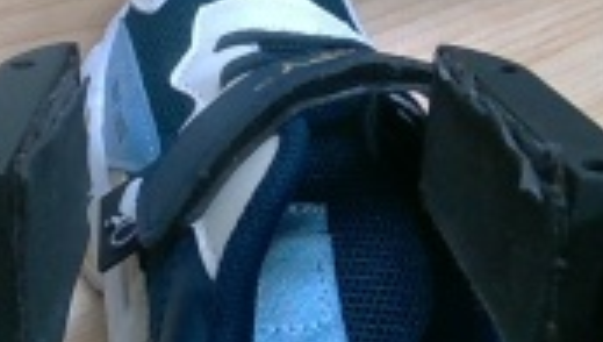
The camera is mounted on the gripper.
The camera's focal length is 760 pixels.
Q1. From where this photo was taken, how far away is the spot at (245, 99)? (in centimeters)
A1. 13.1 cm

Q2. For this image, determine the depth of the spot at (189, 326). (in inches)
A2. 4.4 in

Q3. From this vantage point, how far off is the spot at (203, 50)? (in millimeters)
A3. 191 mm

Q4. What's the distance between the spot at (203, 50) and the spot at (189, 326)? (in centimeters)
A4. 9.6 cm

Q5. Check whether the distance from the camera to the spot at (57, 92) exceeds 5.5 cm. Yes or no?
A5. yes

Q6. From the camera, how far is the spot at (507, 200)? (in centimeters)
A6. 9.3 cm

